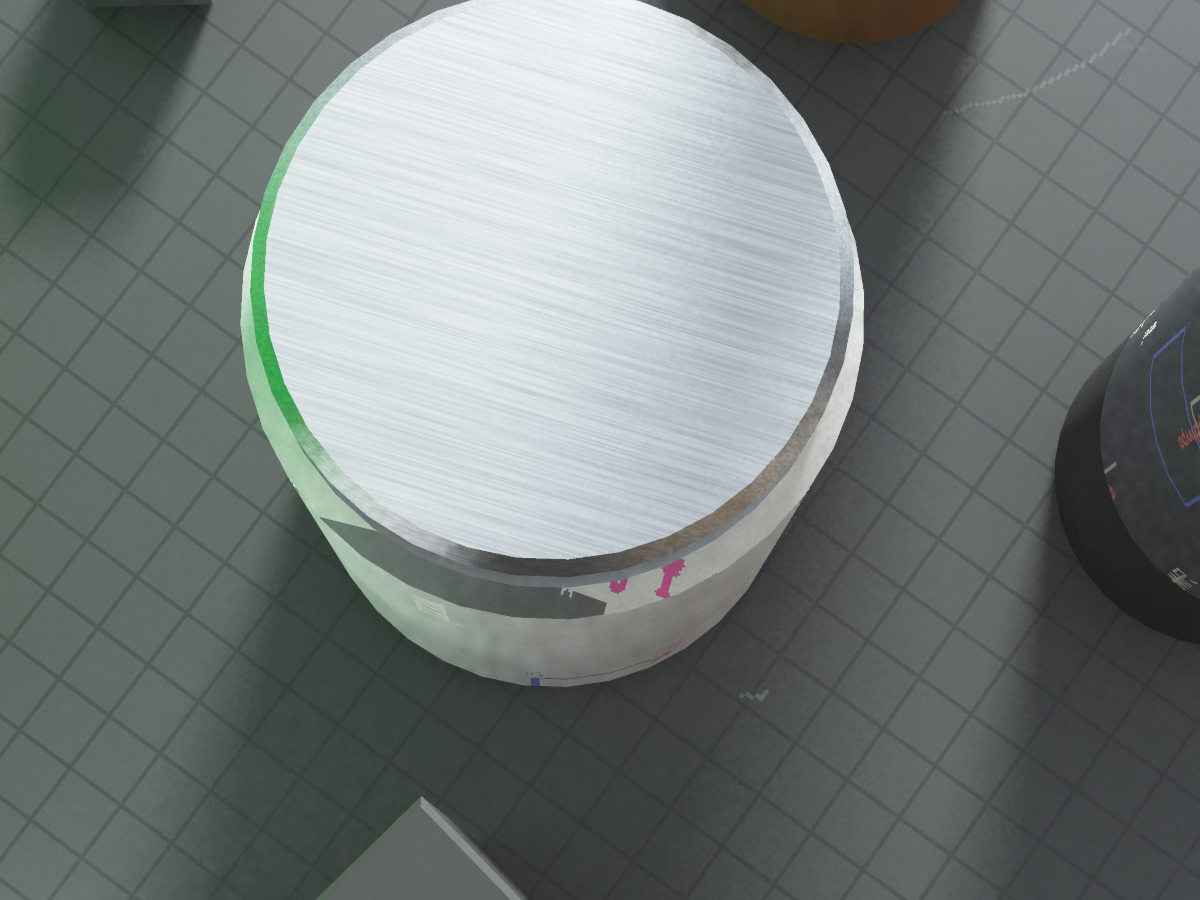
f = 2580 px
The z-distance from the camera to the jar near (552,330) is 13.0 inches.
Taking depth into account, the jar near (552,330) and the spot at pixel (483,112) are 1.2 inches apart.
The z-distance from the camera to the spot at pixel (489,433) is 12.9 inches.
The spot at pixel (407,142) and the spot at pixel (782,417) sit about 2.4 inches from each other.
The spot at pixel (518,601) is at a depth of 13.4 inches.
